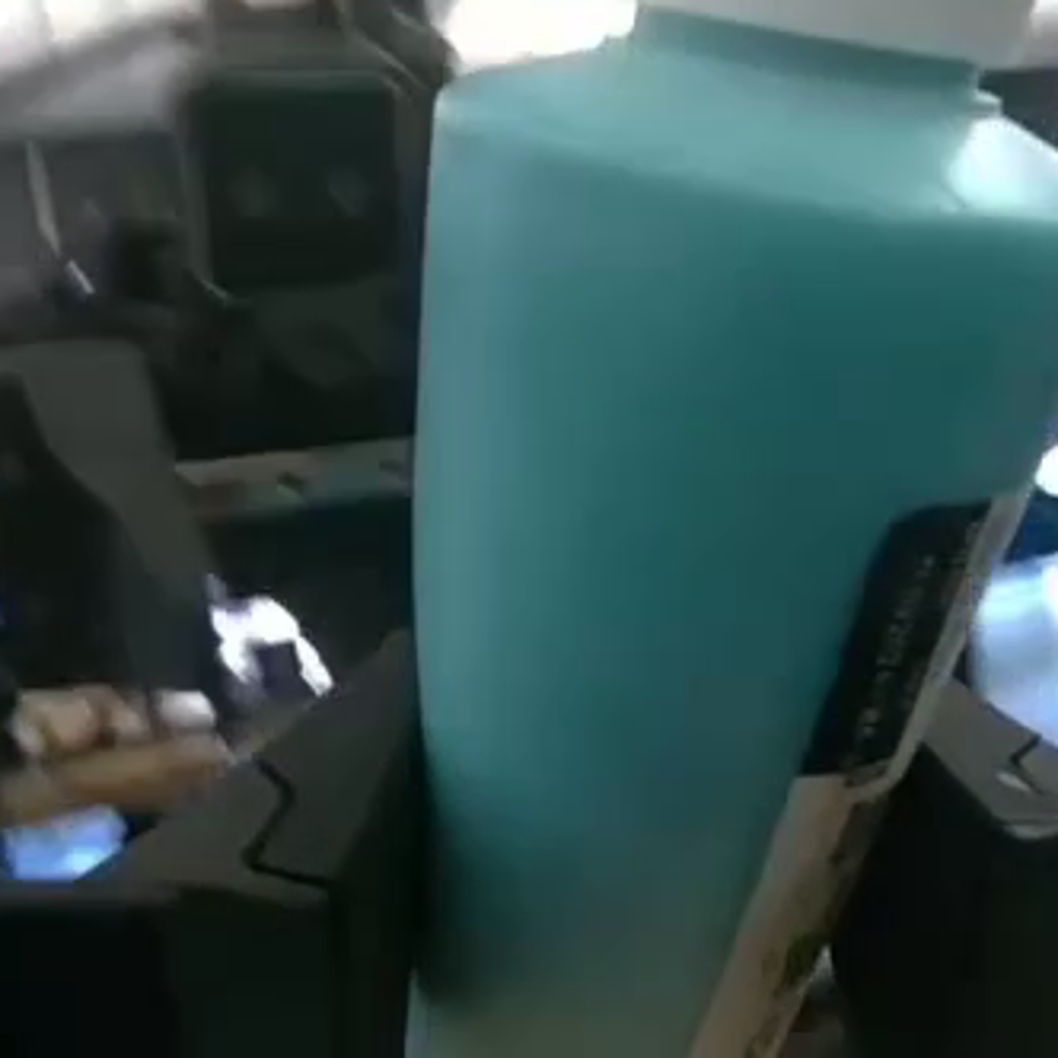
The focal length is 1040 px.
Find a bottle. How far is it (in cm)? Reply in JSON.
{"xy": [775, 266], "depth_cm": 5.8}
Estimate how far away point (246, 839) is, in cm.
6.3
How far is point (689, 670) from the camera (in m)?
0.071
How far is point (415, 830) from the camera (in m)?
0.084
